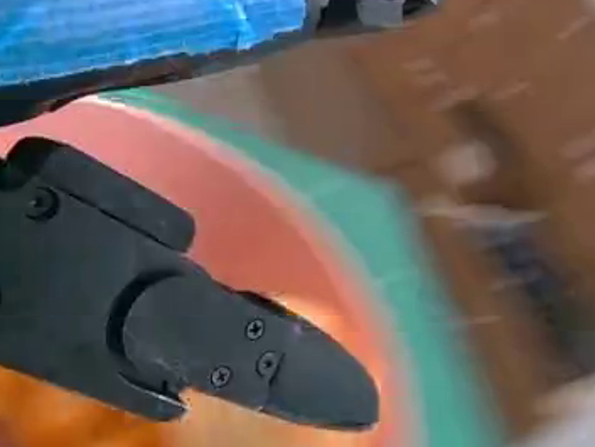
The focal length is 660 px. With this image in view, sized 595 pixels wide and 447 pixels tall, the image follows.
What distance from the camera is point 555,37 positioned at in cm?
168.1

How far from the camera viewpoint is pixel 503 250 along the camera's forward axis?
158.1 centimetres

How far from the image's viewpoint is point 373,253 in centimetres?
46.2

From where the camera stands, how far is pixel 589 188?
1565mm

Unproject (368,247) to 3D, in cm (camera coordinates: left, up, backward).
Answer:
(-5.0, -1.6, -46.7)

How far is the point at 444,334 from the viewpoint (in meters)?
0.442

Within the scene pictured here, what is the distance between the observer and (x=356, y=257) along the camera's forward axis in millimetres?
452

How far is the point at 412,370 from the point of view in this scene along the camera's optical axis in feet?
1.312

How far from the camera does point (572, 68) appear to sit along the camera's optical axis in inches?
64.17

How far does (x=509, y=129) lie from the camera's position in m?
1.747

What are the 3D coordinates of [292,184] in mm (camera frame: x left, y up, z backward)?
(4, 28, -471)
